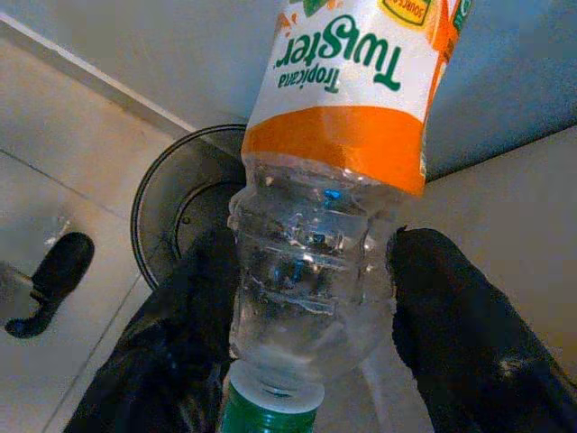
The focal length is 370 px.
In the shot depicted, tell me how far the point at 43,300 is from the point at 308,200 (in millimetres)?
644

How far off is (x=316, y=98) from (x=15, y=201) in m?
0.677

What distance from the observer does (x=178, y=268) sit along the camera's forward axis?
78mm

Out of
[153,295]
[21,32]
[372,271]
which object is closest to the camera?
[153,295]

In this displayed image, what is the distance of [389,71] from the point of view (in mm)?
84

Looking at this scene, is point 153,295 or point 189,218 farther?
point 189,218

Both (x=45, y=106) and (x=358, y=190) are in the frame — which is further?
(x=45, y=106)

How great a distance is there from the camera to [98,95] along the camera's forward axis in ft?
2.108

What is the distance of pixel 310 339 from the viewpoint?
10.0 centimetres

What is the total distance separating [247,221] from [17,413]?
0.681 m

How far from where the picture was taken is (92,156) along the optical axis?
2.066ft

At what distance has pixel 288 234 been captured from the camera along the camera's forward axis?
0.095 meters

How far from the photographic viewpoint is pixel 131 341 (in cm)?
6.2

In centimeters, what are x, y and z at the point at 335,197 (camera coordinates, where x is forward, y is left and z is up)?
(9.0, -1.2, 0.4)

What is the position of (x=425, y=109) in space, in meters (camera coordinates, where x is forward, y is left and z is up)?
(0.089, -0.034, 0.026)

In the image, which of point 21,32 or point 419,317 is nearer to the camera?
point 419,317

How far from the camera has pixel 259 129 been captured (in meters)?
0.097

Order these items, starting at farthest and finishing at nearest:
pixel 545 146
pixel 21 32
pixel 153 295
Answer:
pixel 21 32 → pixel 545 146 → pixel 153 295

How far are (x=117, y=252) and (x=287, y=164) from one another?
0.618m

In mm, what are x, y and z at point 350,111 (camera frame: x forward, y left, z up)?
(84, -14, 24)

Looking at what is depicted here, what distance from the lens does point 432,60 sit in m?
0.087

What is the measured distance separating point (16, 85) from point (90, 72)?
0.453ft

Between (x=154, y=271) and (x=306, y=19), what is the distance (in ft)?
1.515
